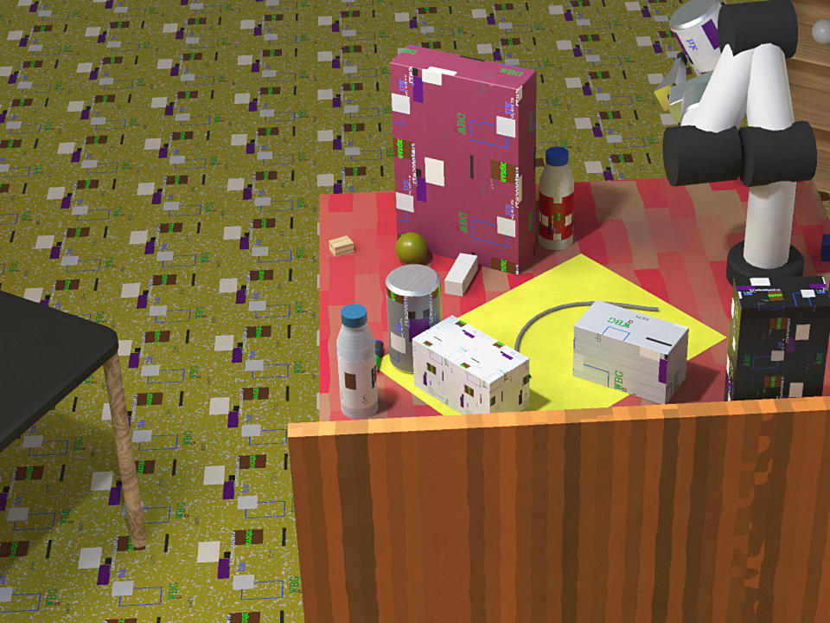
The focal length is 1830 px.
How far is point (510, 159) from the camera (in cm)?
230.3
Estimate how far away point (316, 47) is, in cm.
489.7
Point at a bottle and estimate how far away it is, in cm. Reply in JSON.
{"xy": [356, 363], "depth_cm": 211.5}
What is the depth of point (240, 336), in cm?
382.3
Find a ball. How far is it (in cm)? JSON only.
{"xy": [411, 248], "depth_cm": 240.0}
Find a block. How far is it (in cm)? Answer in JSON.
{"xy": [461, 274], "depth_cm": 236.6}
